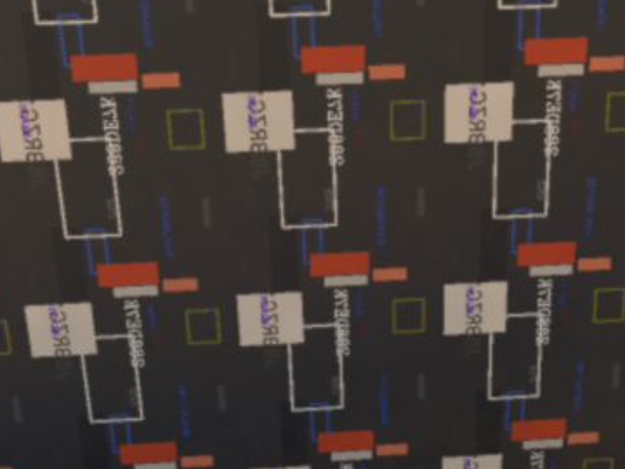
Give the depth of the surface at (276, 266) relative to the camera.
17.7 in
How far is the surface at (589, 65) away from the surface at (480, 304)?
3.6 in
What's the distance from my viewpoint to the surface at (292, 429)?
18.7 in
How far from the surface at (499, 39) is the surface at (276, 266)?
4.2 in
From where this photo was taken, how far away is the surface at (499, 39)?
16.6 in
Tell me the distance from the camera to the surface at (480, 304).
18.1 in
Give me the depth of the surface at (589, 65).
16.7 in
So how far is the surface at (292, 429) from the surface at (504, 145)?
5.1 in
